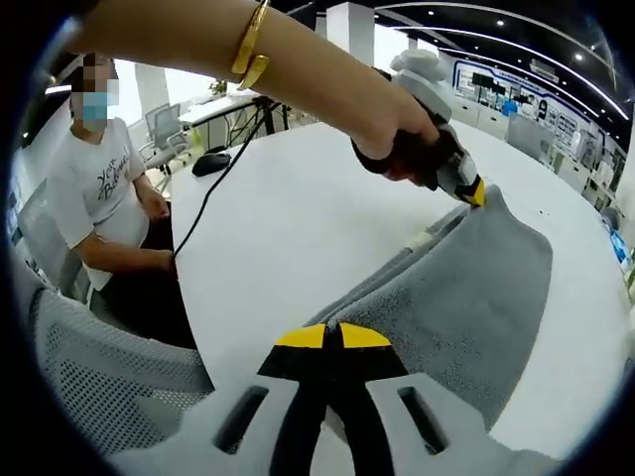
Give the depth of the spot at pixel column 279, row 86 relative to the camera. In centimetres, please. -> 9.7 centimetres
Give the pixel coordinates of any table. -> column 298, row 218
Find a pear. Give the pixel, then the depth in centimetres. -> No pear visible
